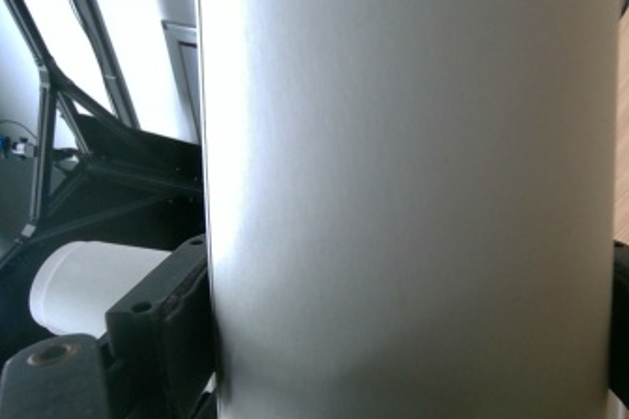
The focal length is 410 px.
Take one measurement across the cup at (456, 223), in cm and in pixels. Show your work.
Physical size ≈ 6.4 cm
Edge pixels: (209, 225), (612, 223)
Size in the image = √((612 − 209)² + (225 − 223)²) = 403 px
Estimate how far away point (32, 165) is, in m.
1.498
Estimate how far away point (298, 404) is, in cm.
6.1
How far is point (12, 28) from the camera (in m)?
1.322
